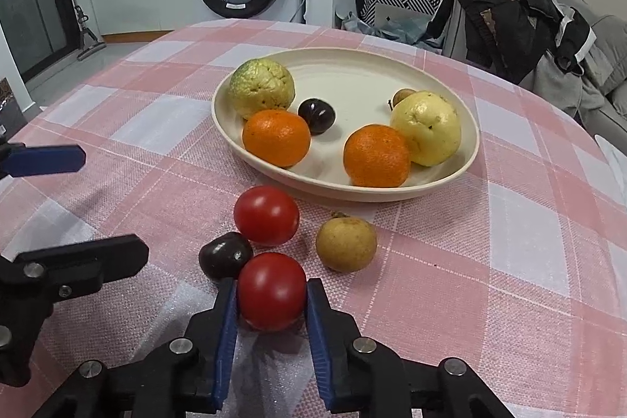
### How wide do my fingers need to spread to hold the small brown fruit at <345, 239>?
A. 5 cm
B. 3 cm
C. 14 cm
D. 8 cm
B. 3 cm

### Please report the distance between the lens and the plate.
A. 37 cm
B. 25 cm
B. 25 cm

